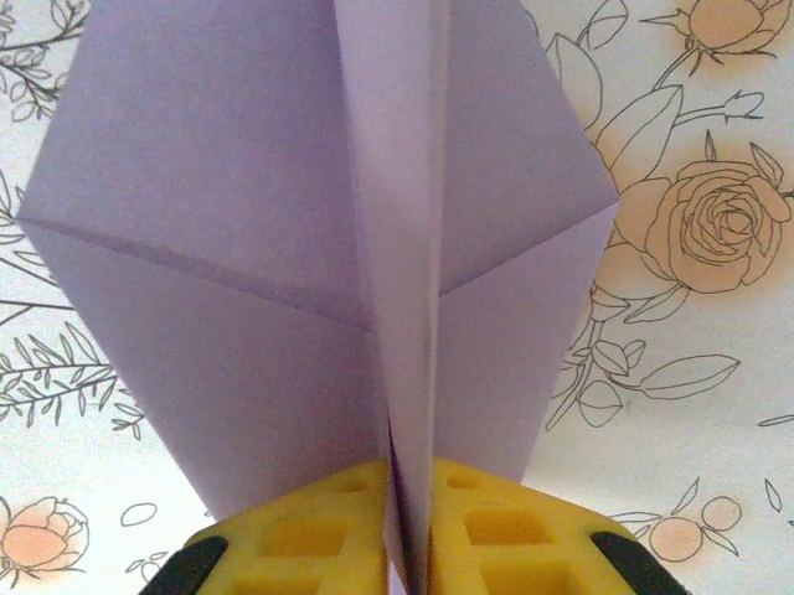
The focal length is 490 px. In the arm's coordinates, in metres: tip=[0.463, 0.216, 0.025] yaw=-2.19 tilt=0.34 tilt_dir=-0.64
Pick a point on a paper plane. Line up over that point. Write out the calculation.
Paper plane: at (225, 186)
Going straight down, the gripper lands at: (406, 465)
Error right in the picture ≈ -0.030 m
Error up in the picture ≈ 0.056 m
Picture right, in the arm's axes = (cos(yaw), sin(yaw)) = (cos(-2.19), sin(-2.19)) = (-0.580, -0.814)
Picture up, in the arm's axes = (-sin(yaw), cos(yaw)) = (0.814, -0.580)
Move = error right × picture right + error up × picture up = -0.030 × (-0.580, -0.814) + 0.056 × (0.814, -0.580) = (0.063, -0.008) m
Goal = tip + move = (0.463, 0.216) + (0.063, -0.008) = (0.526, 0.208) m
Distance to move = √(0.063² + (-0.008)²) = 0.064 m
Lined up already (within 0.02 m)? 0.064 ≥ 0.02, so no
